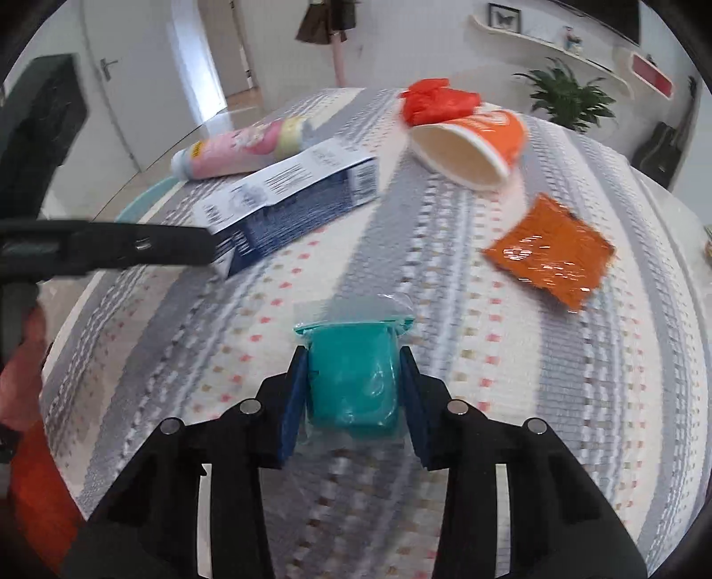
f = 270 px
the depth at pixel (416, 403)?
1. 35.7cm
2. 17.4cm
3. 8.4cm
3
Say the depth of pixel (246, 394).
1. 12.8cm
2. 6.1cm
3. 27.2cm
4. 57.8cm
1
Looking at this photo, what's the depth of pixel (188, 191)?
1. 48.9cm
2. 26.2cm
2
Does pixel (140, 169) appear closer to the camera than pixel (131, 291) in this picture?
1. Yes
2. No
2
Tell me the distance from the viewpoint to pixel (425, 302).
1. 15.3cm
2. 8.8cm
1
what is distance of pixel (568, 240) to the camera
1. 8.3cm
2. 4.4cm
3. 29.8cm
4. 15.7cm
4
